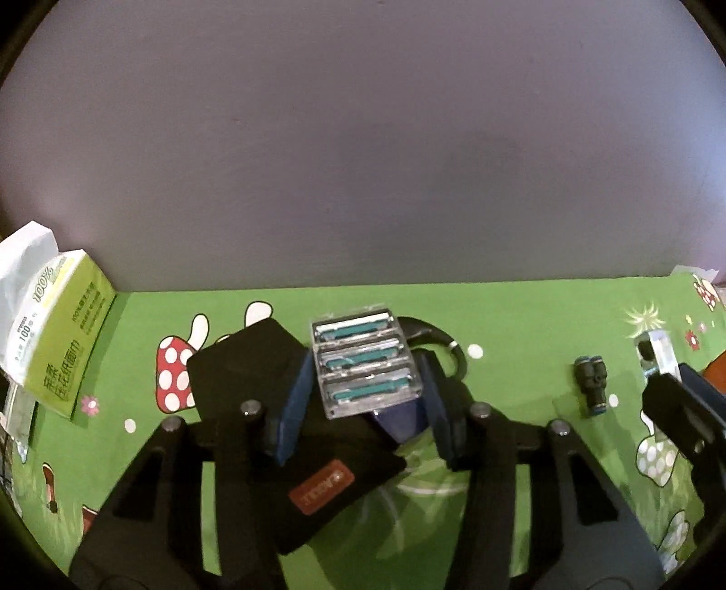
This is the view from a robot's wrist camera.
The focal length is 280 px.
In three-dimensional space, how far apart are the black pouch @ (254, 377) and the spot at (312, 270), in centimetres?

8.9

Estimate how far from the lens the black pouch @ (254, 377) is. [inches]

5.0

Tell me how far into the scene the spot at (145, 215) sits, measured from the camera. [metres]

0.152

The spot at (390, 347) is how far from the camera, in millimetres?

131

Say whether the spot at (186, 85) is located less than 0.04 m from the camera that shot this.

Nope.

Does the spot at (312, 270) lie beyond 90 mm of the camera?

Yep.

